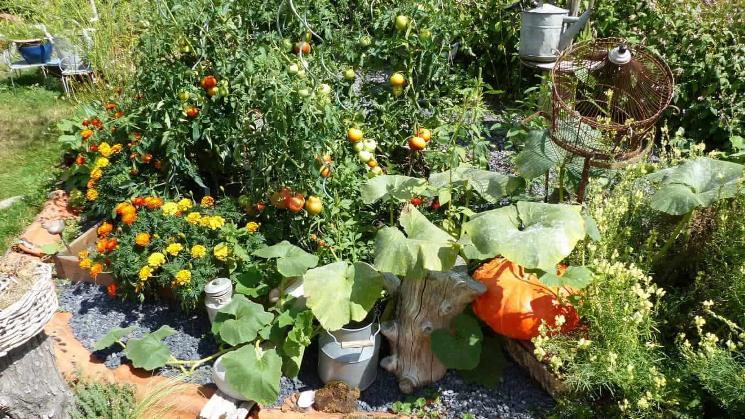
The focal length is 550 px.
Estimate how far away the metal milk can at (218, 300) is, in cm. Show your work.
Edges: (212, 279), (213, 321)
True size ≈ 20.1 cm
Size in pixels = √((213 - 212)² + (321 - 279)²) = 42 px
Distance from the camera = focal length · true size / size in pixels = 550 · 20.1 / 42 = 263.2 cm
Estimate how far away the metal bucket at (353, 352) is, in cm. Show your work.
Edges: (361, 326), (360, 391)
True size ≈ 28.9 cm
Size in pixels = √((361 - 360)² + (391 - 326)²) = 65 px
Distance from the camera = focal length · true size / size in pixels = 550 · 28.9 / 65 = 244.5 cm
